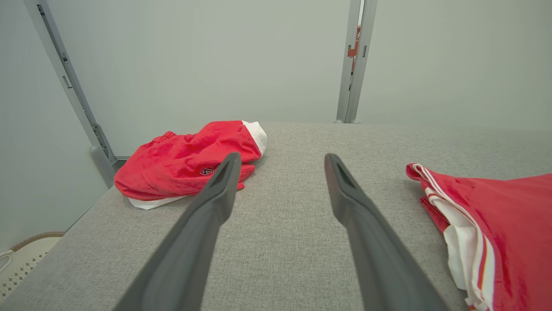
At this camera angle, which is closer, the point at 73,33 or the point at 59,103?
the point at 59,103

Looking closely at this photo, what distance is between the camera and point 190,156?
27.1 centimetres

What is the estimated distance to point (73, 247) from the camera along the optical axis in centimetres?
23.1

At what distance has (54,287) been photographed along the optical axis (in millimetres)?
191

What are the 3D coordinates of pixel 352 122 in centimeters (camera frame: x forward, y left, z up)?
(81.2, -29.5, 10.4)

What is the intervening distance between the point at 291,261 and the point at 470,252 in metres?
0.158

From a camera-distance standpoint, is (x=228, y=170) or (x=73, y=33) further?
(x=73, y=33)

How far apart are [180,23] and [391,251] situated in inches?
31.90

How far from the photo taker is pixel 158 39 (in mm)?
683

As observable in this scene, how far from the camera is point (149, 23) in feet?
2.165

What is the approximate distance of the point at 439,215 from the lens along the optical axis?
0.753 ft

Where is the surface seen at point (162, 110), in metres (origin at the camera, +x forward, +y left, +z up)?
(0.805, 0.435, 0.148)

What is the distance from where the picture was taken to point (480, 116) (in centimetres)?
76.1

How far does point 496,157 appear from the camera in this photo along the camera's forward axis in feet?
1.103

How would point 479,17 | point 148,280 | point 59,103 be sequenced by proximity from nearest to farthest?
point 148,280 < point 59,103 < point 479,17

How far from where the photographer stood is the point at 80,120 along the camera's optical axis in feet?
2.006

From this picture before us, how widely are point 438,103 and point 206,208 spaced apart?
0.931 meters

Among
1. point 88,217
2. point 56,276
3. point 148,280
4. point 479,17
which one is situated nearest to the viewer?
point 148,280

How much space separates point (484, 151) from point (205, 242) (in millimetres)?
483

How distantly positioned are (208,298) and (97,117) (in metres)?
0.951

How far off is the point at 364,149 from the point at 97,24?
88.9cm

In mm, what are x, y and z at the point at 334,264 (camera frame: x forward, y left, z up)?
(202, -57, -111)
